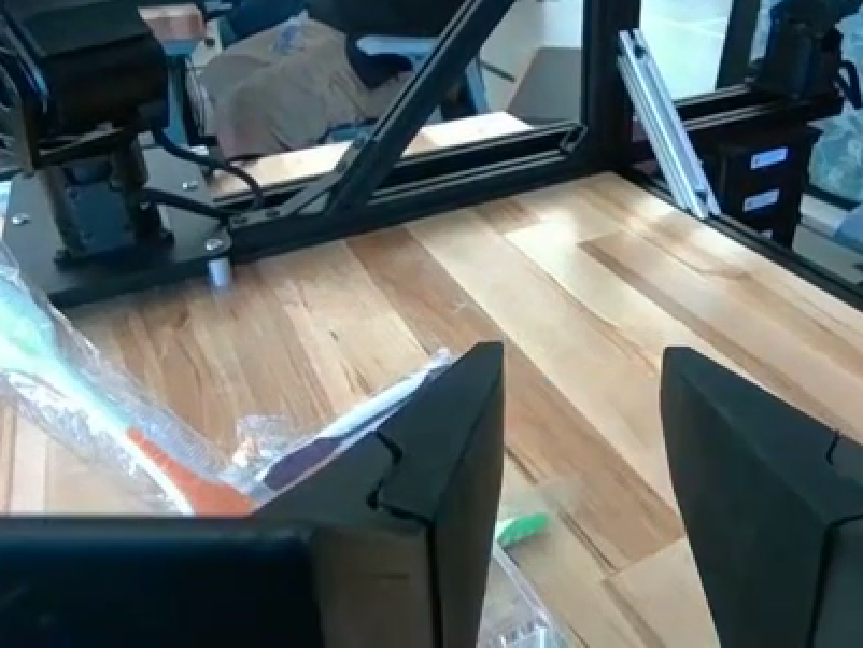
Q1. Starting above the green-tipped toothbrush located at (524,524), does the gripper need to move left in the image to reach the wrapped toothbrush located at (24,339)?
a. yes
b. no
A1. a.

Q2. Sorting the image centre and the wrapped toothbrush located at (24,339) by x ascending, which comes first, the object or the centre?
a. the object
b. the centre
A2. a.

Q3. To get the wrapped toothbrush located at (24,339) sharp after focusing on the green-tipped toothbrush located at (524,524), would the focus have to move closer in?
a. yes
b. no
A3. a.

